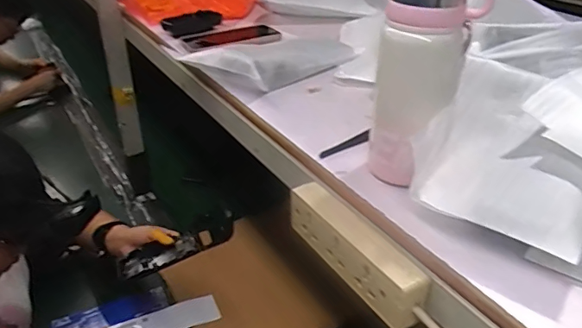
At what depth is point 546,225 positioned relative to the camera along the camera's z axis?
1.274ft

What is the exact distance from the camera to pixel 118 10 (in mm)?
1090

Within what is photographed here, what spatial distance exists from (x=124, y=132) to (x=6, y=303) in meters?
0.47

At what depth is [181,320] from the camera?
0.95 metres

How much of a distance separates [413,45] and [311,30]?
0.53m

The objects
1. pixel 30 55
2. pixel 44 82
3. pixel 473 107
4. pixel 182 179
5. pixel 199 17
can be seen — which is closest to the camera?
pixel 473 107

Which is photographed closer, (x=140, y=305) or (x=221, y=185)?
(x=140, y=305)

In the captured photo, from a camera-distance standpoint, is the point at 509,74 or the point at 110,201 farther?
the point at 110,201

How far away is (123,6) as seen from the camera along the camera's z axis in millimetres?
1068

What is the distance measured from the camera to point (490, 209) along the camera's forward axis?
41.3 cm

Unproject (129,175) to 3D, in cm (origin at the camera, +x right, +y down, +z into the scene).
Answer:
(-44.5, 3.2, 138.8)

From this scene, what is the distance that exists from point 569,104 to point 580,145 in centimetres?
6.0

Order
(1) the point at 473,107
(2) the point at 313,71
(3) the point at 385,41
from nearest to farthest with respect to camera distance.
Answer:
(3) the point at 385,41 → (1) the point at 473,107 → (2) the point at 313,71

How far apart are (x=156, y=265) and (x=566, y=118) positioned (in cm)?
71.9

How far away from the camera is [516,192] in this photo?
1.382 ft

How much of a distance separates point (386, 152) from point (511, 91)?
0.15 metres

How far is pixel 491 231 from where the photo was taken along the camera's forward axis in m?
0.41

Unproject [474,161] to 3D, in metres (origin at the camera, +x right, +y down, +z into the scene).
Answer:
(0.171, -0.002, 0.467)

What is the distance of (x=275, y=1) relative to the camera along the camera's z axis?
1069 millimetres

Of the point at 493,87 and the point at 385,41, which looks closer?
the point at 385,41

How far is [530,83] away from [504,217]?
189 millimetres

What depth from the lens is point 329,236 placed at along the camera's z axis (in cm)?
49.6

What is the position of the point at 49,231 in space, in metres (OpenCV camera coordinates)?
(-0.368, 0.103, 0.766)
